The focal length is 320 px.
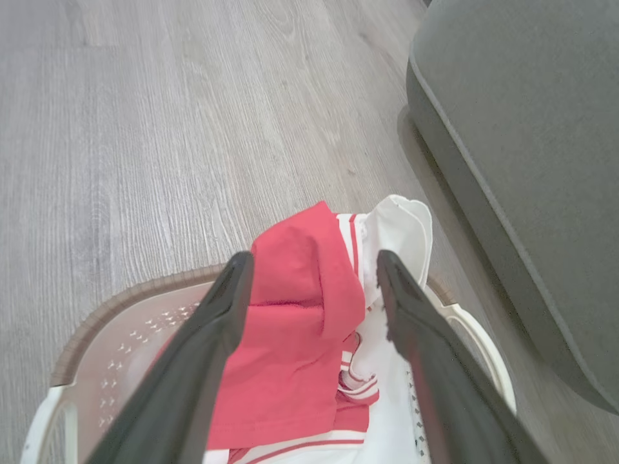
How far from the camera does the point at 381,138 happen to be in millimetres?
521

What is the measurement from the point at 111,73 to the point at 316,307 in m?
0.463

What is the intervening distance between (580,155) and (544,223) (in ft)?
0.243

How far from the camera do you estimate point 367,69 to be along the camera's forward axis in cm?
58.0

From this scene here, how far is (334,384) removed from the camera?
0.283 metres

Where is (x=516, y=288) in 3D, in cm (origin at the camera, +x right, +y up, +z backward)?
(25.2, -6.9, -37.1)

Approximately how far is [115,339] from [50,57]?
1.519 ft

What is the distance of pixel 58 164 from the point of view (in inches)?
15.21

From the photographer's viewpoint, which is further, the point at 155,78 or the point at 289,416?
the point at 155,78

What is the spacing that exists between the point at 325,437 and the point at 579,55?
415 millimetres

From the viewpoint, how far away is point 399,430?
0.310 m

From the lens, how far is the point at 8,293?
0.325m

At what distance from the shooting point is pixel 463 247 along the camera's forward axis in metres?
0.472

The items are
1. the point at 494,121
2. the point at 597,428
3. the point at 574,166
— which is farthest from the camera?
the point at 597,428

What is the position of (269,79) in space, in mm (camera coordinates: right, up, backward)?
(-67, 254, -516)

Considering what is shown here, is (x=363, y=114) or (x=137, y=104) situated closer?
(x=137, y=104)

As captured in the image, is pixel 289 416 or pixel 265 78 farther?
pixel 265 78

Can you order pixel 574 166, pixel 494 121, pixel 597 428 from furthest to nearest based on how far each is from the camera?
pixel 597 428
pixel 494 121
pixel 574 166

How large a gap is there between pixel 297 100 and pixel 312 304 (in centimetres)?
38.3

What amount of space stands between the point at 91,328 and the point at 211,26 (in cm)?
53.9

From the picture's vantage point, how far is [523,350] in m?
0.428

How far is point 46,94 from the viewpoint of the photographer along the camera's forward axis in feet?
1.369

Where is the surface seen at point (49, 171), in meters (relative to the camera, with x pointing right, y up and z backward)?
(-0.314, 0.074, -0.381)
